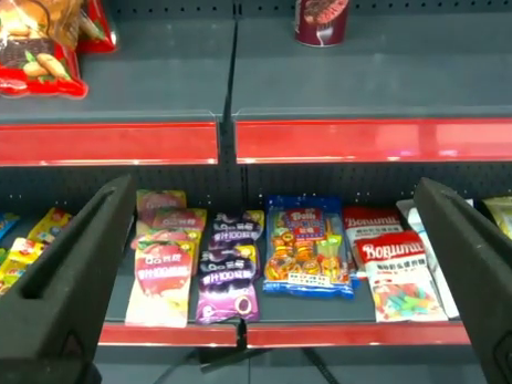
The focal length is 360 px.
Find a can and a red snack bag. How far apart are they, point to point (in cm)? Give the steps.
Can: at (311, 31), depth ≈ 44.5 cm
Red snack bag: at (1, 45), depth ≈ 37.0 cm
Offset across the image ≈ 33.5 cm
Depth offset = 44.5 − 37.0 = 7.5 cm
Distance = √(offset across the image² + depth offset²) = √(33.5² + 7.5²) = 34.3 cm
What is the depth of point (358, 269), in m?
0.658
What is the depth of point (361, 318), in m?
0.608
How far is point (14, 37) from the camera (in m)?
0.367
